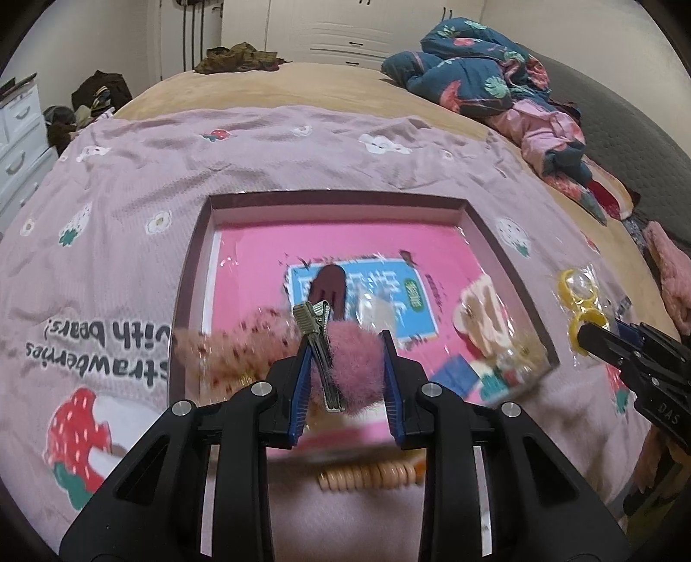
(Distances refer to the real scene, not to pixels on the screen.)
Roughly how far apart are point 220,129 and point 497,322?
0.49 metres

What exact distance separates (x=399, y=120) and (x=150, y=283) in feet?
1.62

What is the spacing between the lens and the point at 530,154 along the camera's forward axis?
61.7 centimetres

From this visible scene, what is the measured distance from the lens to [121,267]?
0.19 m

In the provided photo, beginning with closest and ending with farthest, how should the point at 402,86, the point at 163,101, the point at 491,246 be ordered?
the point at 491,246
the point at 163,101
the point at 402,86

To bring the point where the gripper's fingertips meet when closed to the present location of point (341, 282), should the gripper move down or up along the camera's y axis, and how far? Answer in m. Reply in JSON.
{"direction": "up", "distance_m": 0.029}

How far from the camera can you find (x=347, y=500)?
0.13m

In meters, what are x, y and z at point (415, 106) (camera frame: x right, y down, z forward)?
(0.240, -0.577, 0.751)

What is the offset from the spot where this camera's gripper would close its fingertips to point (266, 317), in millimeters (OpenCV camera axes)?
(-52, -7, 39)

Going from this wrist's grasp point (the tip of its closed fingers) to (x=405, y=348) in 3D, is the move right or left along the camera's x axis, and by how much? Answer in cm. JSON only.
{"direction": "right", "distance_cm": 4.9}

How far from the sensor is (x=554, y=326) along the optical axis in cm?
23.9

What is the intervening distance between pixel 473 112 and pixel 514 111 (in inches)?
6.70

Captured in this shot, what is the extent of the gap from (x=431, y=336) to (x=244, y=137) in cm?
38.7

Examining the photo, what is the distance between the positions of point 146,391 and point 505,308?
13.39 inches

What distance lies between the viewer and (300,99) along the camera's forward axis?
1.909ft

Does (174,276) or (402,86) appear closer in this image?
(174,276)

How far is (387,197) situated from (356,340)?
21.2 cm

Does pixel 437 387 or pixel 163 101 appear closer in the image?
pixel 437 387

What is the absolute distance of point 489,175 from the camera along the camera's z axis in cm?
41.6

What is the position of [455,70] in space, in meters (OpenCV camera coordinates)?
(0.441, -0.819, 0.760)

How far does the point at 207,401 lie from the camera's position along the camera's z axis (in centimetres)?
12.8

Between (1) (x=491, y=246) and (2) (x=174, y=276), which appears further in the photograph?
(1) (x=491, y=246)

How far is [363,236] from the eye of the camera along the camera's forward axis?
0.28m

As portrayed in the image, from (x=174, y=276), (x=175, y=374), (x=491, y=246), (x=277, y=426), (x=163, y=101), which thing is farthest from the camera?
(x=163, y=101)

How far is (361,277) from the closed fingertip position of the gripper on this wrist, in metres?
0.12

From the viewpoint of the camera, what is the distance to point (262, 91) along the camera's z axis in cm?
61.5

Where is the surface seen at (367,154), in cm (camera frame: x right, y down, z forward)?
(3.5, -18.5, 37.6)
